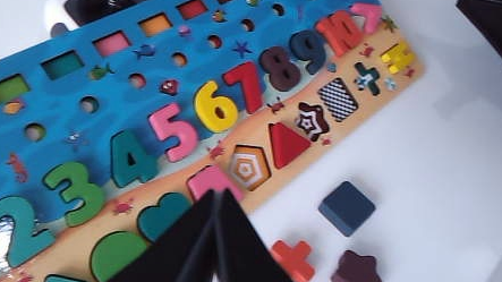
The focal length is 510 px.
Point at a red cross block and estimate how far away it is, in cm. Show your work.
Location: (290, 257)
Edge pixels: (278, 240), (313, 274)
Apparent size = sqrt((313 - 278)**2 + (274 - 240)**2) = 49 px
True size ~ 3.4 cm
Distance from the camera = focal length * true size / apparent size = 510 * 3.4 / 49 = 35.4 cm
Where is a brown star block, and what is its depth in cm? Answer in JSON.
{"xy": [356, 276], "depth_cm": 37.3}
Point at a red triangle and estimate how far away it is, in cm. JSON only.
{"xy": [288, 144], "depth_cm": 42.8}
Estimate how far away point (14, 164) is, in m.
0.321
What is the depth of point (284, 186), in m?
0.416
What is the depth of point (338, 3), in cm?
51.9
